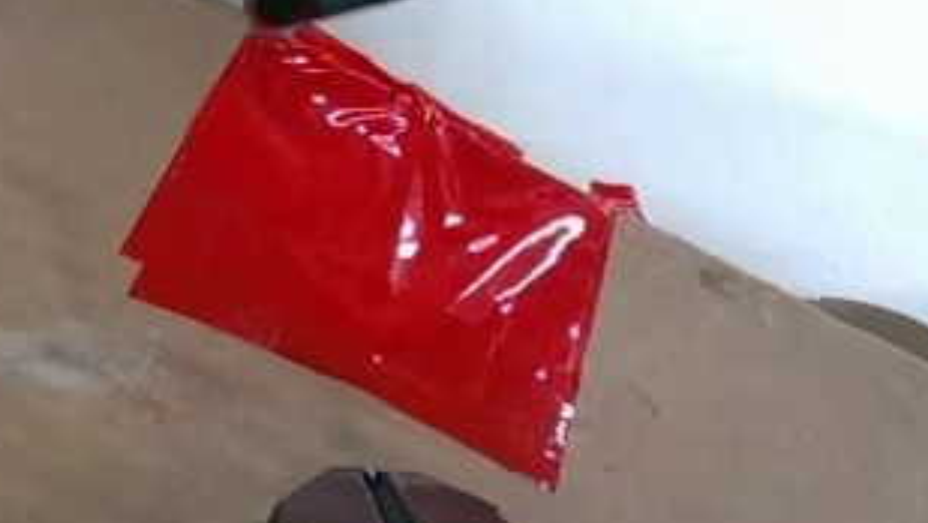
Question: the depth at the red tape at pixel (334, 220), in mm? Roughly is fine.
Answer: I'd estimate 120 mm.

Question: I need the width of the red tape at pixel (334, 220). In mm, please. Roughly is fine.
Answer: Just about 46 mm.

